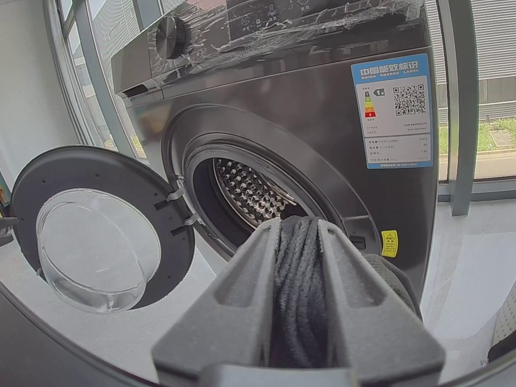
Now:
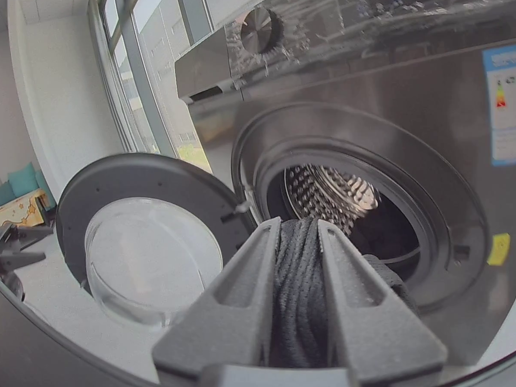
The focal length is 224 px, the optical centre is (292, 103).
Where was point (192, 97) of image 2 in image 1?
[124, 93]
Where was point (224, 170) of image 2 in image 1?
[157, 161]
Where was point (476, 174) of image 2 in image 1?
[355, 175]
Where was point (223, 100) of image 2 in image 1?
[149, 97]
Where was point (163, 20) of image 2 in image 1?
[120, 4]
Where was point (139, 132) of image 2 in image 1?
[93, 121]
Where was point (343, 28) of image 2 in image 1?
[230, 40]
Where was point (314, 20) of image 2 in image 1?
[209, 31]
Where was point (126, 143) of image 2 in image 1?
[80, 131]
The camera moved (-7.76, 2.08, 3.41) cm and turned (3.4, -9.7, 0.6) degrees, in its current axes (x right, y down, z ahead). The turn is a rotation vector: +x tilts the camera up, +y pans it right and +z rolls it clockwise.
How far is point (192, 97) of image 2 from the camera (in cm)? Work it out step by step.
Same point in image 1: (124, 93)
Lens distortion: too large to triangulate
Depth: about 44.6 cm
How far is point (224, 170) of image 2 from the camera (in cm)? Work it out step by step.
Same point in image 1: (157, 161)
Lens distortion: too large to triangulate
Depth: about 46.3 cm
